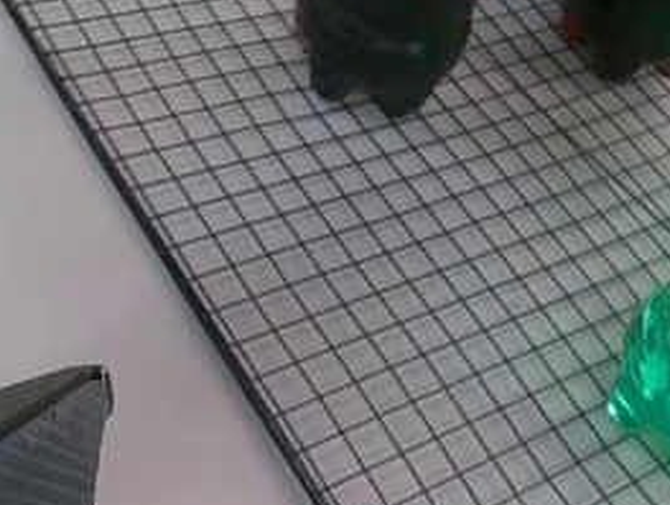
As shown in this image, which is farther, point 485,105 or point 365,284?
point 485,105

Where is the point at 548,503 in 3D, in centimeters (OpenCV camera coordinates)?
(6.1, 7.1, 28.1)

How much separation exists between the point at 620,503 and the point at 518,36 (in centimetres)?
20.7

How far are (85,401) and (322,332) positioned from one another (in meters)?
0.205

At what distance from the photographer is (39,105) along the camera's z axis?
1.069 ft

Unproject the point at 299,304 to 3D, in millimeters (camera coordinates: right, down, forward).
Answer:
(-10, 16, 303)

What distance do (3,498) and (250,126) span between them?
279 millimetres

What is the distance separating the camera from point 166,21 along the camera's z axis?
0.369m

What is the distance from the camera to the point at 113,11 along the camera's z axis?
36.5 cm

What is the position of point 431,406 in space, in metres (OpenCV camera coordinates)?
(0.028, 0.045, 0.292)

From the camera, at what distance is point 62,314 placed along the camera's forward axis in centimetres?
27.9

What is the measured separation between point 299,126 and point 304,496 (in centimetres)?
13.9

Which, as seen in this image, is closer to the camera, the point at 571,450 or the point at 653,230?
the point at 571,450

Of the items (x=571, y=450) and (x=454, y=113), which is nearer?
(x=571, y=450)

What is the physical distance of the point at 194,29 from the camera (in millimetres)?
370

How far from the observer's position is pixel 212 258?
30.5 centimetres

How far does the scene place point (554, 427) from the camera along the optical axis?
29.9cm

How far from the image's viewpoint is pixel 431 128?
371mm

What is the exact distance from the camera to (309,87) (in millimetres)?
366

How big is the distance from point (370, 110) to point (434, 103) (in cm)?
2.8

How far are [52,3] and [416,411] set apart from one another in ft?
0.632
